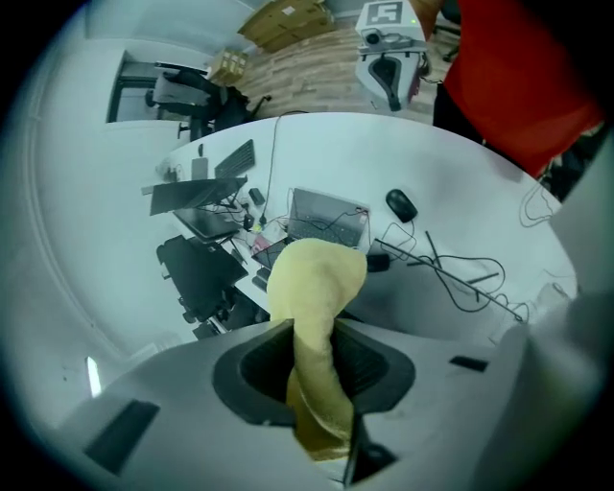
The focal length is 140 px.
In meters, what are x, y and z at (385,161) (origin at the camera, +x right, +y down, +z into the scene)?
(0.243, -0.270, 0.390)

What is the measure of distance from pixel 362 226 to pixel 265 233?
0.49 m

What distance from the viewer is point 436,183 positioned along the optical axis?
33.2 centimetres

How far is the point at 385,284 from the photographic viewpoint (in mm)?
507

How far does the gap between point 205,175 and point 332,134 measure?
3.316ft

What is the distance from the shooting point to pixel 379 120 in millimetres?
348

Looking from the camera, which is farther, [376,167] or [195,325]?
[195,325]

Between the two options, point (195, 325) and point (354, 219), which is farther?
point (195, 325)

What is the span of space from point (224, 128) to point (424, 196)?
1.77 m

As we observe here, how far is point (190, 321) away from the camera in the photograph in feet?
6.94

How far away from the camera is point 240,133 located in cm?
63.7

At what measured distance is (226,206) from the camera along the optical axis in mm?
811

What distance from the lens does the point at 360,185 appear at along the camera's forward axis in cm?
45.6

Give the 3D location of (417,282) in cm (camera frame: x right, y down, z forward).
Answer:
(39.2, 13.2, 44.0)

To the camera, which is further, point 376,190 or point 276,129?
point 276,129

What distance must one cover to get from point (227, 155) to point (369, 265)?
3.214 ft

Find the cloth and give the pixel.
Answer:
(316, 283)

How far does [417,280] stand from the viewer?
43.9 centimetres
